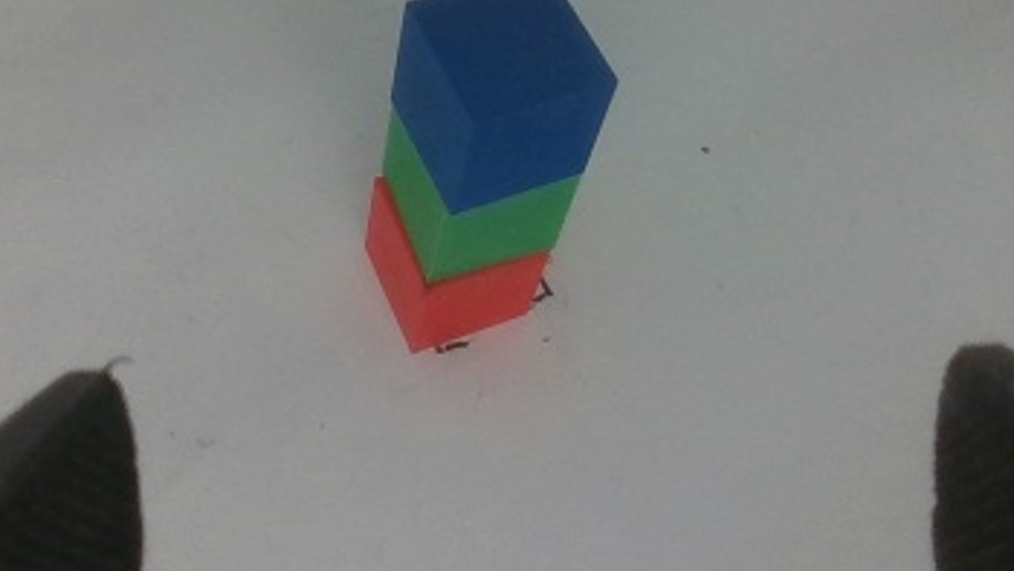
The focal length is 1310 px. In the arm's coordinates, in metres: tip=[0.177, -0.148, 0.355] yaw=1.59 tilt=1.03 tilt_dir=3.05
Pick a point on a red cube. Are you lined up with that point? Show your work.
Red cube: pixel (450, 288)
Spot straight below the gripper: below the image
Gap right in the image ~ 0.026 m
Gap up in the image ~ 0.178 m
Image right, in the arm's axes = (cos(yaw), sin(yaw)) = (cos(1.59), sin(1.59)) = (-0.019, 1.000)
Image up, in the arm's axes = (-sin(yaw), cos(yaw)) = (-1.000, -0.019)
Move = gap right * image right + gap up * image up = 0.026 * (-0.019, 1.000) + 0.178 * (-1.000, -0.019) = (-0.178, 0.023) m
Target = tip + move = (0.177, -0.148) + (-0.178, 0.023) = (-0.001, -0.125) m
Length of the move = sqrt((-0.178)**2 + 0.023**2) = 0.179 m
Lined up (within 0.02 m)? 0.179 >= 0.02, so no
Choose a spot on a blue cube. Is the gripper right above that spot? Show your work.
Blue cube: pixel (505, 94)
Spot straight below the gripper: below the image
Gap right in the image ~ 0.031 m
Gap up in the image ~ 0.187 m
Image right, in the arm's axes = (cos(yaw), sin(yaw)) = (cos(1.59), sin(1.59)) = (-0.019, 1.000)
Image up, in the arm's axes = (-sin(yaw), cos(yaw)) = (-1.000, -0.019)
Move = gap right * image right + gap up * image up = 0.031 * (-0.019, 1.000) + 0.187 * (-1.000, -0.019) = (-0.188, 0.027) m
Target = tip + move = (0.177, -0.148) + (-0.188, 0.027) = (-0.011, -0.121) m
Length of the move = sqrt((-0.188)**2 + 0.027**2) = 0.190 m
Lined up (within 0.02 m)? 0.190 >= 0.02, so no
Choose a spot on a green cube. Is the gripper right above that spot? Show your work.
Green cube: pixel (473, 221)
Spot straight below the gripper: below the image
Gap right in the image ~ 0.029 m
Gap up in the image ~ 0.178 m
Image right, in the arm's axes = (cos(yaw), sin(yaw)) = (cos(1.59), sin(1.59)) = (-0.019, 1.000)
Image up, in the arm's axes = (-sin(yaw), cos(yaw)) = (-1.000, -0.019)
Move = gap right * image right + gap up * image up = 0.029 * (-0.019, 1.000) + 0.178 * (-1.000, -0.019) = (-0.179, 0.026) m
Target = tip + move = (0.177, -0.148) + (-0.179, 0.026) = (-0.002, -0.122) m
Length of the move = sqrt((-0.179)**2 + 0.026**2) = 0.181 m
Lined up (within 0.02 m)? 0.181 >= 0.02, so no
